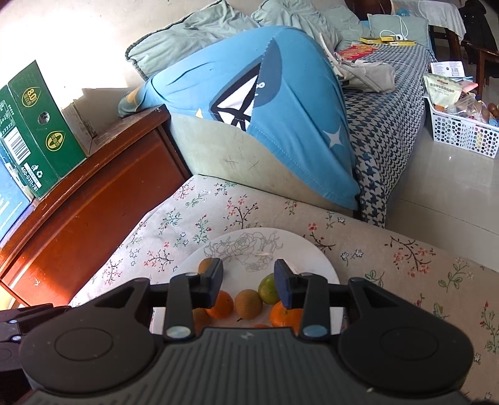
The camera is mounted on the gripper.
Query: Would a 1 centimetre slot accommodate the yellowish fruit at x=248, y=304 widthwise?
(A) Yes (B) No
Result: B
Query: Of the yellowish fruit at x=248, y=304 and the white plate at x=250, y=252, which one is farther from the camera?
(A) the yellowish fruit (B) the white plate
Result: B
Query: Estimate the real-world distance between the yellowish fruit at x=248, y=304 and the white plate at x=250, y=252.
(A) 5 centimetres (B) 8 centimetres
Result: B
